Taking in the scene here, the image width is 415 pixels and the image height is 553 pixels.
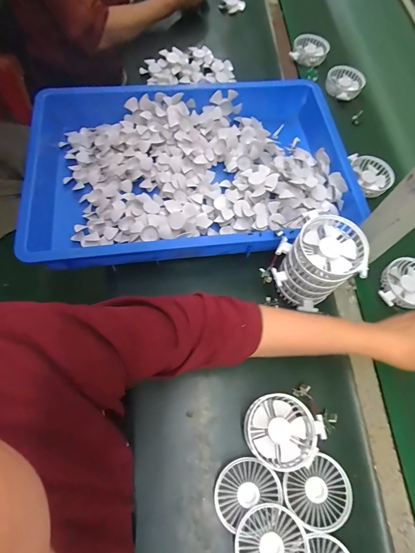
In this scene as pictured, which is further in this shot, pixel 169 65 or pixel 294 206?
pixel 169 65

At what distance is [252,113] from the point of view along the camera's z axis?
0.654 m

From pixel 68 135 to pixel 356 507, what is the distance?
0.800m

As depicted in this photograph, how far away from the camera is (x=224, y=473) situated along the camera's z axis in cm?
40.4

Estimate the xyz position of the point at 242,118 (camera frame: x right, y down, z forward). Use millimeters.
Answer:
(75, -340, 647)

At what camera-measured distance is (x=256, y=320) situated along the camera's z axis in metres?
0.361

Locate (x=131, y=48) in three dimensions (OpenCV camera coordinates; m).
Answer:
(-0.203, -0.612, 0.807)

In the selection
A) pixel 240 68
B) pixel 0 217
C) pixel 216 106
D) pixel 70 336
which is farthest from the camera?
pixel 0 217

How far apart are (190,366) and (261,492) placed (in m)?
0.211

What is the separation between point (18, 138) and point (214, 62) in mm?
909

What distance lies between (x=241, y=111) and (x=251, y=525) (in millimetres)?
726

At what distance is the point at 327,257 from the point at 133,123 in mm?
467

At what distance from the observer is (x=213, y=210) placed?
552mm

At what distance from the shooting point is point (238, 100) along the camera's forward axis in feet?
2.070

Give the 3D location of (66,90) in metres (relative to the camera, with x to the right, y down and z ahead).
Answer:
(-0.267, -0.352, 0.568)

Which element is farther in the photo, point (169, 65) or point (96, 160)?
point (169, 65)

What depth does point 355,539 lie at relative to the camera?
1.253ft

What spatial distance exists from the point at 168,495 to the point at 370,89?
910 mm

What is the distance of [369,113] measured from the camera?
2.263 feet

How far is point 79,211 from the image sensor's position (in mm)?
556

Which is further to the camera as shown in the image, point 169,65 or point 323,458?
point 169,65

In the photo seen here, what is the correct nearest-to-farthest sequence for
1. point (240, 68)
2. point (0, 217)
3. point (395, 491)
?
1. point (395, 491)
2. point (240, 68)
3. point (0, 217)

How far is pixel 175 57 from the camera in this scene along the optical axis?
2.357 feet
